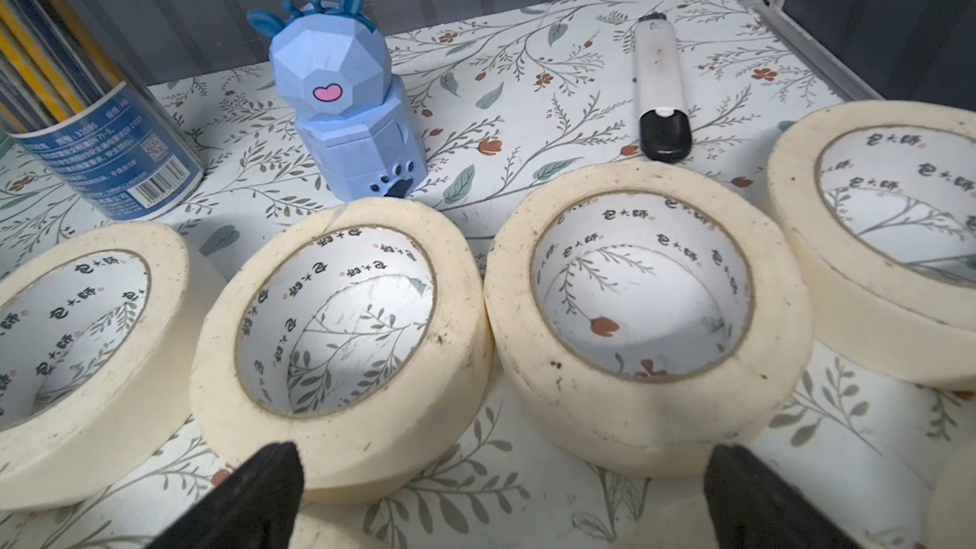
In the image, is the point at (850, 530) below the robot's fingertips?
yes
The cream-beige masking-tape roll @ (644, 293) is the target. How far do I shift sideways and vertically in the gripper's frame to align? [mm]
right: 62 / down: 31
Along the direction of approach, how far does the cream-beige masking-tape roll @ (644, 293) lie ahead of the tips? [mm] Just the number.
105
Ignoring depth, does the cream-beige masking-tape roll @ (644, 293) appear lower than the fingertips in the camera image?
no
